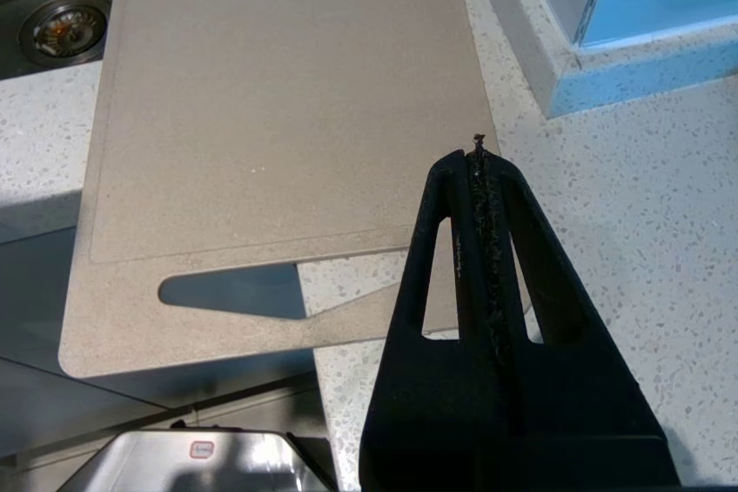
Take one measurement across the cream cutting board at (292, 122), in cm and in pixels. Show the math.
Actual span ≈ 25.0 cm
Edges: (92, 139), (488, 107)
Span in pixels = √((488 - 92)² + (139 - 107)²) = 397 px
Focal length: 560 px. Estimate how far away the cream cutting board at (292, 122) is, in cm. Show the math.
Depth = focal length · actual span / span in pixels = 560 · 25.0 / 397 = 35.3 cm
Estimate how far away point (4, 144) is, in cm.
34.6
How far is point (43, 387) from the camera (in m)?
0.69
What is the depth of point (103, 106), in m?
0.36
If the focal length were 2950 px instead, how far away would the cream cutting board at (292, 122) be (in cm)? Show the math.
Depth = focal length · actual span / span in pixels = 2950 · 25.0 / 397 = 185.8 cm
